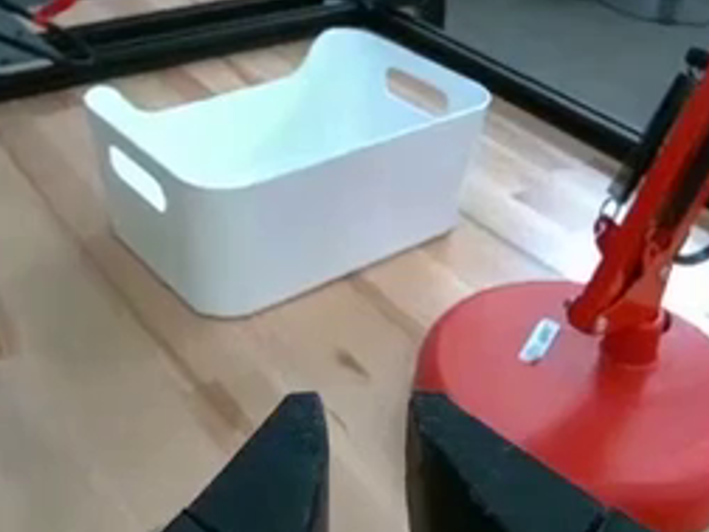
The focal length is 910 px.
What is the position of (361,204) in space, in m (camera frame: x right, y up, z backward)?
(0.003, 0.032, -0.478)

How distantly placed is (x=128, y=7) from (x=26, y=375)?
0.492 metres

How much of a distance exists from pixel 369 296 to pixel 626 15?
3.269 m

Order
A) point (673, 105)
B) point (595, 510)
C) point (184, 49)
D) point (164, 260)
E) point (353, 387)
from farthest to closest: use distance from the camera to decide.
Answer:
point (184, 49), point (164, 260), point (353, 387), point (673, 105), point (595, 510)

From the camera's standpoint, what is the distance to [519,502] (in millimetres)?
81

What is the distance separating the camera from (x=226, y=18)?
784 mm

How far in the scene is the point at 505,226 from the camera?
0.557m

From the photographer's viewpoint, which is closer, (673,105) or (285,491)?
(285,491)

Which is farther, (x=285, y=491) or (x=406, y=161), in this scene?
(x=406, y=161)

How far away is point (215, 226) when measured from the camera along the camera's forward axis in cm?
43.5

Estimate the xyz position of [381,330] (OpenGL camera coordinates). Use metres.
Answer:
(0.013, -0.033, -0.465)

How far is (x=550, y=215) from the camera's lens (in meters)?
0.573

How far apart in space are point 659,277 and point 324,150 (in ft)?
0.875

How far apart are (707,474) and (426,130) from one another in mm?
214

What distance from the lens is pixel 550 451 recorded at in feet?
1.199

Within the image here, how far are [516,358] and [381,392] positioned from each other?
0.208 ft

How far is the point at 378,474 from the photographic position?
15.13 inches

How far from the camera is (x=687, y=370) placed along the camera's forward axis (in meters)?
0.413

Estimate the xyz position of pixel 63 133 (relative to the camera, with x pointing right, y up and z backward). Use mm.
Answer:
(-202, 91, -625)

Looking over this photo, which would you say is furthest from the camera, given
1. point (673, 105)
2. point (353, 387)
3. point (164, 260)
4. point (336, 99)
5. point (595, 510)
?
point (336, 99)

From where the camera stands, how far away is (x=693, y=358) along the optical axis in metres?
0.421

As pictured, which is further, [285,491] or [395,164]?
[395,164]

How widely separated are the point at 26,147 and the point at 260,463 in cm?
56.5
